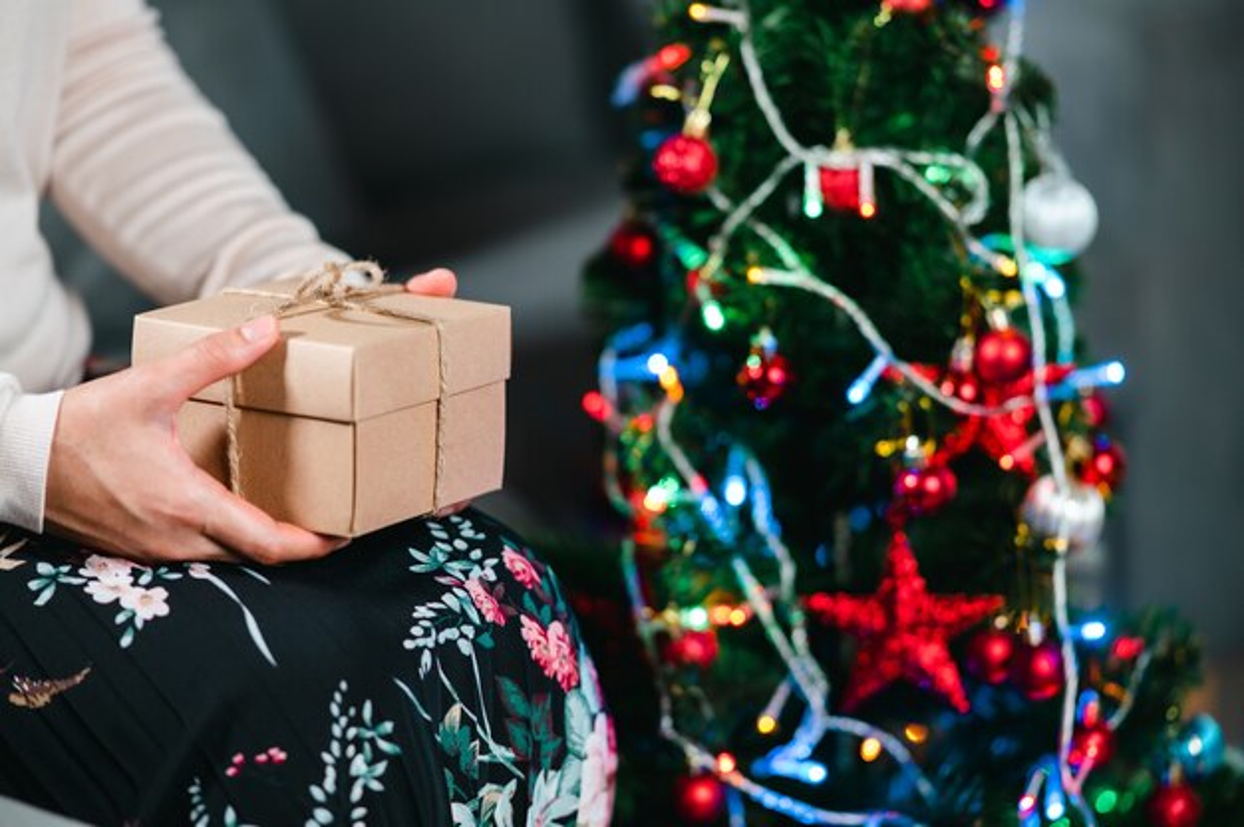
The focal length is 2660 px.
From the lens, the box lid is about 1.22 meters away.
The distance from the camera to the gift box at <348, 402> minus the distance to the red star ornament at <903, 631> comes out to -0.46 meters.
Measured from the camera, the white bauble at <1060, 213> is 1.61 meters away.
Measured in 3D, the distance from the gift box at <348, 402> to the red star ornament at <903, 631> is 0.57 meters.
